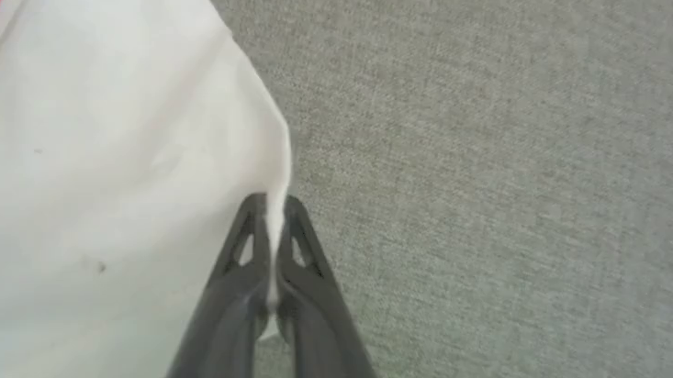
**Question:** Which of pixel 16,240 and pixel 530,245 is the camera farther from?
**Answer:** Pixel 530,245.

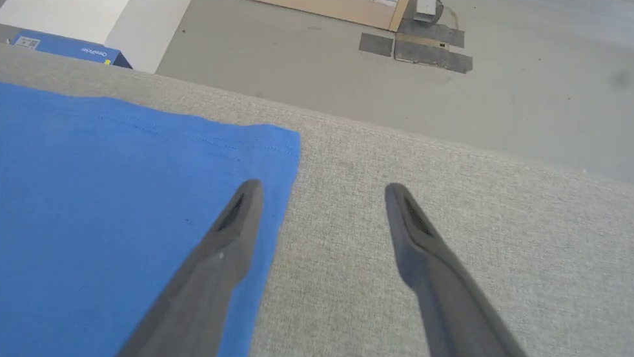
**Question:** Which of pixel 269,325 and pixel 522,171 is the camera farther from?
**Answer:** Pixel 522,171.

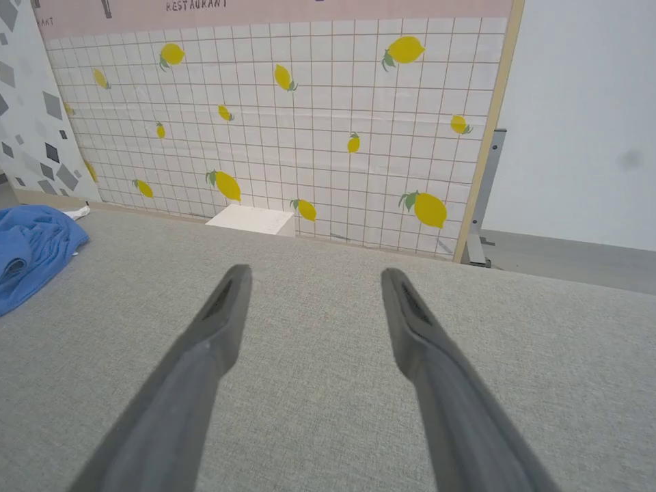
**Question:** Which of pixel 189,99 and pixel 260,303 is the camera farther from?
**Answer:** Pixel 189,99.

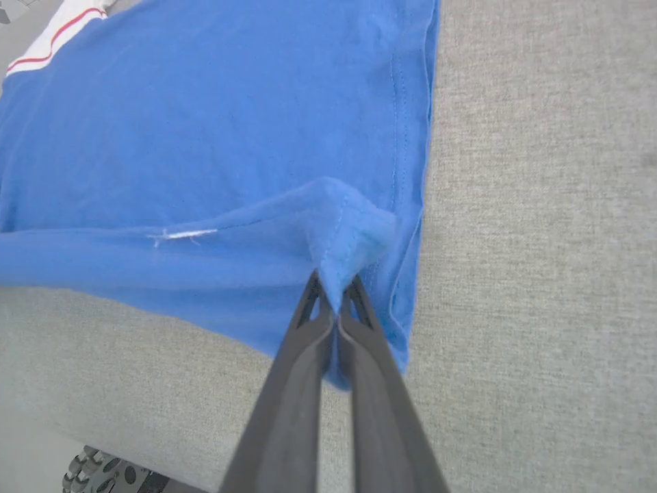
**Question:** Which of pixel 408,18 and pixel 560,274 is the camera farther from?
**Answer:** Pixel 408,18.

